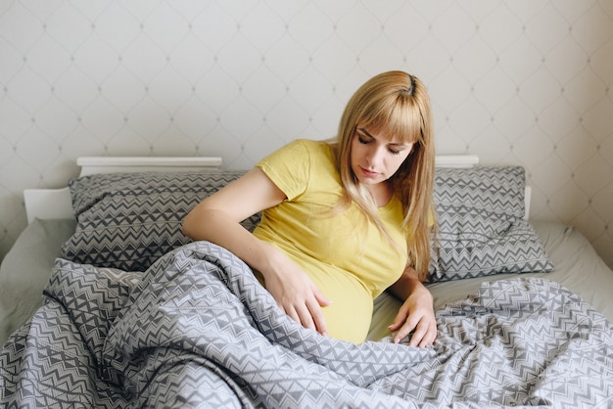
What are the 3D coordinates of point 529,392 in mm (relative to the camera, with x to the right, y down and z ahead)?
(435, 368, 1152)

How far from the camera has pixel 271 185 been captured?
1.34 metres

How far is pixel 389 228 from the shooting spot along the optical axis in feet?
4.69

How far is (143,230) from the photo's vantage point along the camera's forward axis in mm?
1660

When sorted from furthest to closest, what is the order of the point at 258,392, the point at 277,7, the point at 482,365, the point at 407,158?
the point at 277,7 > the point at 407,158 > the point at 482,365 > the point at 258,392

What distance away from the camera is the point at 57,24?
6.00 feet

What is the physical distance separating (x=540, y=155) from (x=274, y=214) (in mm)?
1157

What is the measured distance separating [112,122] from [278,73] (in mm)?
571

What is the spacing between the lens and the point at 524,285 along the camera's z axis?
1495 mm

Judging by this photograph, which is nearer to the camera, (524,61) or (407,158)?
(407,158)

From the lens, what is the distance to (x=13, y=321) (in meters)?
1.46

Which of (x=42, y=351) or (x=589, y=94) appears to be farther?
(x=589, y=94)

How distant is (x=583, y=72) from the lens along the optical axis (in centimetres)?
201

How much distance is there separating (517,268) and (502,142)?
1.72 feet

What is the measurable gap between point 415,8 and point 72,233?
1.32 metres

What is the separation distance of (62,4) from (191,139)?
1.85 feet

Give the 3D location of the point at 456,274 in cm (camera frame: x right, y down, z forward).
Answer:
(44, 21, 174)

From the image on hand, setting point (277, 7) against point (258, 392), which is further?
point (277, 7)

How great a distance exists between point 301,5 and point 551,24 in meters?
0.84

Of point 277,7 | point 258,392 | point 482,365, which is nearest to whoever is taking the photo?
point 258,392

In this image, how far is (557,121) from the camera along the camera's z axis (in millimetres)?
2062

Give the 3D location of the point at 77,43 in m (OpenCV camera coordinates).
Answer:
(-0.72, -0.50, 1.85)

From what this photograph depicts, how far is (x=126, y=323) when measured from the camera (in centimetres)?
113
